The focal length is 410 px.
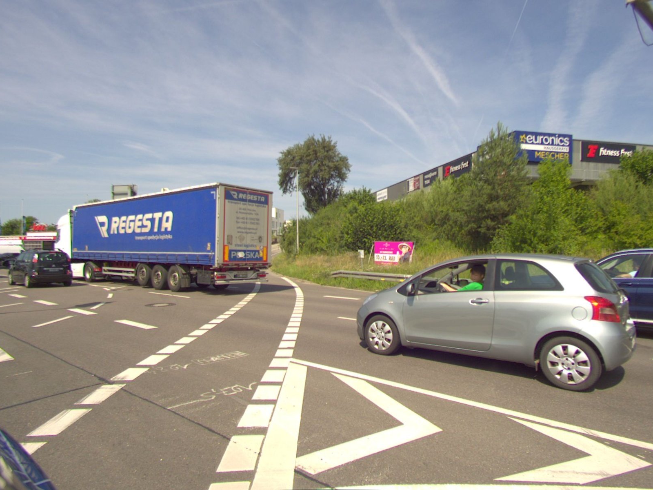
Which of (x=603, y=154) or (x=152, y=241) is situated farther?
(x=603, y=154)

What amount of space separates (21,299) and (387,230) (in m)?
22.6

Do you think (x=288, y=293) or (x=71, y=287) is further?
(x=71, y=287)

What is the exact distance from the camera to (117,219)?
19.3 m

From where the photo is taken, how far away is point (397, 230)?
103 ft

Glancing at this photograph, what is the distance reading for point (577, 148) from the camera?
1716 inches

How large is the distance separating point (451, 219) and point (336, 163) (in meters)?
22.7

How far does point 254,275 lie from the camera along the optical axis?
49.0 feet

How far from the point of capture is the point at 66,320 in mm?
9208

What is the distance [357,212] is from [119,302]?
21671 millimetres

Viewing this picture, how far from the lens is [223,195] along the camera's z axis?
46.4 feet

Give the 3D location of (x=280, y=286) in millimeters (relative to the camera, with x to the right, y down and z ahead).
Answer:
(-2279, 1980, 20030)

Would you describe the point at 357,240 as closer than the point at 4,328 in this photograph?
No

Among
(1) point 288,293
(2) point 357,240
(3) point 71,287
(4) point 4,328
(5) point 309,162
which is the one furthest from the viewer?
(5) point 309,162

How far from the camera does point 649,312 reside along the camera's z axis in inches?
159

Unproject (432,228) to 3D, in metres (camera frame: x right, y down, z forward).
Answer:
(8.82, -1.32, 33.71)

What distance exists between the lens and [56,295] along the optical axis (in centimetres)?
1497

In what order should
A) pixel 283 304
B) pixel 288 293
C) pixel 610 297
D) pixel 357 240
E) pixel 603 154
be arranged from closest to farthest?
1. pixel 610 297
2. pixel 283 304
3. pixel 288 293
4. pixel 357 240
5. pixel 603 154

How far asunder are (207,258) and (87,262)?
13.2m

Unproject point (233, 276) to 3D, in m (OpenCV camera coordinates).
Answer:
(-3.22, 1.06, 14.11)

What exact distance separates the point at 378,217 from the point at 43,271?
67.7 feet

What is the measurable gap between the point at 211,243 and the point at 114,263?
9083mm

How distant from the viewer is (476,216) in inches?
1015
